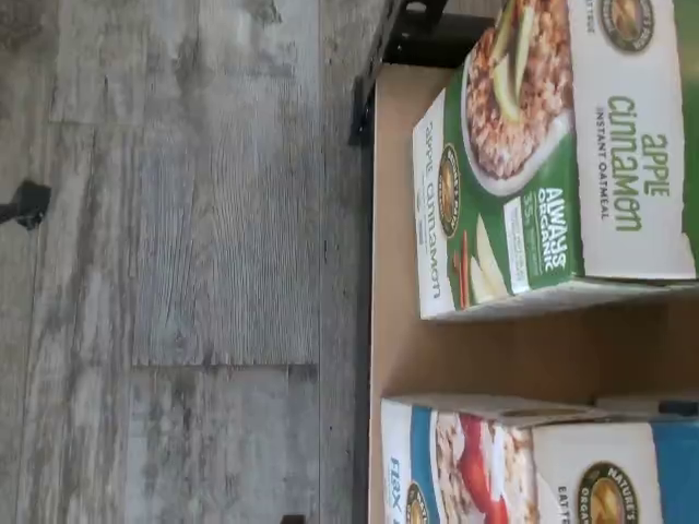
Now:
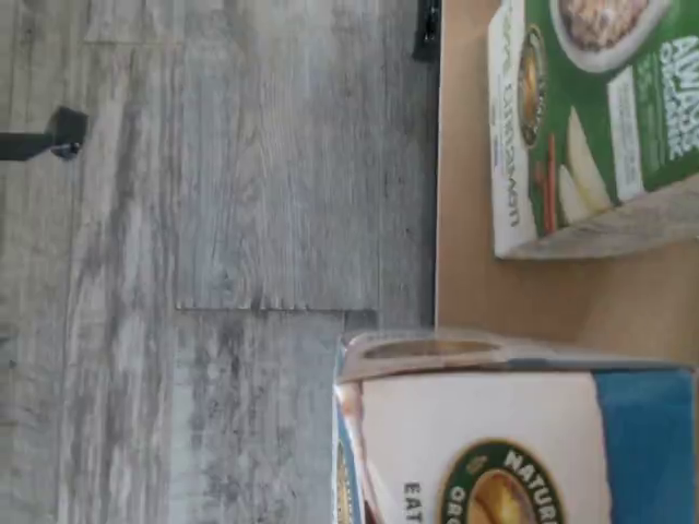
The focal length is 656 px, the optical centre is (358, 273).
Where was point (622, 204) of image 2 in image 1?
[514, 295]
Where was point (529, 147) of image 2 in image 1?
[447, 237]
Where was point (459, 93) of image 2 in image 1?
[389, 182]
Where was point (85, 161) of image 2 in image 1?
[48, 229]
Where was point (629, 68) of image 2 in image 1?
[518, 198]
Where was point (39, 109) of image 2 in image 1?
[6, 181]
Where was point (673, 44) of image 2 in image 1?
[546, 190]
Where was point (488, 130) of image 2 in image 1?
[414, 213]
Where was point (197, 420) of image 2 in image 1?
[150, 469]
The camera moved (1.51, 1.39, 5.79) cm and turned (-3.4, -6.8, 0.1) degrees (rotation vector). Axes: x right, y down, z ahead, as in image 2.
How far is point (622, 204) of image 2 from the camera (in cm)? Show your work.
Match in image 1: (514, 295)
Lens distortion: small
Corrected for the turn = (514, 295) rotated by (3.4, 6.8, -0.1) degrees = (599, 256)
Disparity in y = 256 - 204 = 52 px
Pixels from centre = 256 - 273 = -17 px
Depth = (focal length * move down - pixels from centre * move ahead) / disparity = (656 * 1.39 - (-17) * 5.79) / 52 = (911.84 - (-98.43)) / 52 = 1010.27 / 52 = 19.4 cm
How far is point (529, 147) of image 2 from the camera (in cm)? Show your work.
Match in image 1: (447, 237)
Lens distortion: small
Corrected for the turn = (447, 237) rotated by (3.4, 6.8, -0.1) degrees = (529, 196)
Disparity in y = 196 - 147 = 49 px
Pixels from centre = 196 - 273 = -77 px
Depth = (focal length * move down - pixels from centre * move ahead) / disparity = (656 * 1.39 - (-77) * 5.79) / 49 = (911.84 - (-445.83)) / 49 = 1357.67 / 49 = 27.7 cm
